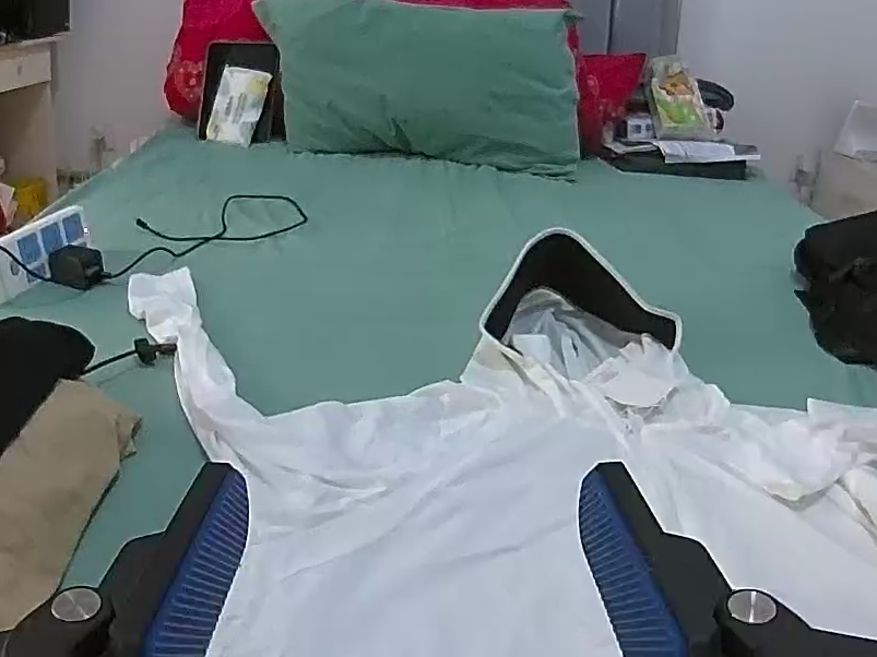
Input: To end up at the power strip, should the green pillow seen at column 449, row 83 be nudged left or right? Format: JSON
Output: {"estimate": "left"}
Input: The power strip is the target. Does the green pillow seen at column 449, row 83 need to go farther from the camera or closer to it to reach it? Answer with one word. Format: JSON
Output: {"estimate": "closer"}
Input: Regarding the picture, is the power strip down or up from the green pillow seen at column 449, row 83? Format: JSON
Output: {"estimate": "down"}
